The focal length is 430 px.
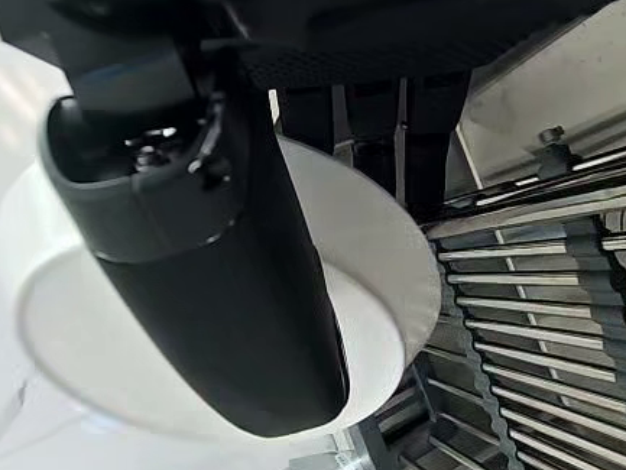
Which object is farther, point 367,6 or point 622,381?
point 622,381

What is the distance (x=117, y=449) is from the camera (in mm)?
456

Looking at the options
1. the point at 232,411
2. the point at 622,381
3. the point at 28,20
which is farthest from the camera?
the point at 622,381

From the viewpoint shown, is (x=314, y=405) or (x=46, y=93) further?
(x=46, y=93)

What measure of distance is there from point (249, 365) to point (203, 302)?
0.60 inches

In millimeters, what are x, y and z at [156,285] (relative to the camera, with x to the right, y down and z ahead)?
(-22, 7, 60)

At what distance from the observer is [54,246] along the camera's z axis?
0.114m

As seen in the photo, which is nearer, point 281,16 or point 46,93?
point 281,16

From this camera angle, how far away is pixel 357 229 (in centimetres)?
12.4

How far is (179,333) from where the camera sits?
0.214 feet

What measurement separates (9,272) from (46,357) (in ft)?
0.103

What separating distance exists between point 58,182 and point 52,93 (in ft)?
1.703

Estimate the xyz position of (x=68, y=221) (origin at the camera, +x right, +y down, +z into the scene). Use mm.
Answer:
(-61, -3, 109)

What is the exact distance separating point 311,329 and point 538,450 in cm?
27.0

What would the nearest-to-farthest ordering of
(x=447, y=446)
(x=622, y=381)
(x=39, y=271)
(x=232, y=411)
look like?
(x=232, y=411), (x=39, y=271), (x=622, y=381), (x=447, y=446)

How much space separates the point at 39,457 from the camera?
1.436 feet

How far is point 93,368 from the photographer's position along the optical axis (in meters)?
0.140

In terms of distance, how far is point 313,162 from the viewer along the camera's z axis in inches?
4.66

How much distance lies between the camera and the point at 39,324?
13.1cm

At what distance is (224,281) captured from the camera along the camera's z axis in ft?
0.200

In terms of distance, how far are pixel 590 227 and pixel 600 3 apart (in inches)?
4.60

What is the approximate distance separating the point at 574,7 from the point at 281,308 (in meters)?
0.054

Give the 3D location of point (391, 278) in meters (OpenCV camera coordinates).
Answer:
(0.023, 0.013, 0.130)
